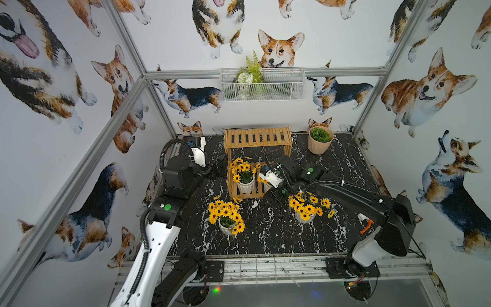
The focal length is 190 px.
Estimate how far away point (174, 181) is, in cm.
46.4
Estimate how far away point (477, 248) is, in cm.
59.1
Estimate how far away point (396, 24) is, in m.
0.81
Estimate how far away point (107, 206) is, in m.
0.70
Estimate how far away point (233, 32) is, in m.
0.82
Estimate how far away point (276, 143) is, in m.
0.82
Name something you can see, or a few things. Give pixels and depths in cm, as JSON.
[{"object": "aluminium cage frame", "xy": [51, 222], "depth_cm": 47.3}, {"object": "white wire mesh basket", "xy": [285, 84], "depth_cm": 86.0}, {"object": "green fern white flower", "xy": [252, 73], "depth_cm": 83.5}]
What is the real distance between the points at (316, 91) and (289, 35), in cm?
34.2
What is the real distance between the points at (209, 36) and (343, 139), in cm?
95.0
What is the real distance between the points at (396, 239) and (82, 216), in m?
0.88
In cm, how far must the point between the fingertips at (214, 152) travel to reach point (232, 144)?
14.9
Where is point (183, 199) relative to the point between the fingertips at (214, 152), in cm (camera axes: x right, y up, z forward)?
-4.1, -12.0, -18.1
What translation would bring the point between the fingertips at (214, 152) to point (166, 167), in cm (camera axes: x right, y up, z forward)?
-6.9, -3.5, -21.2
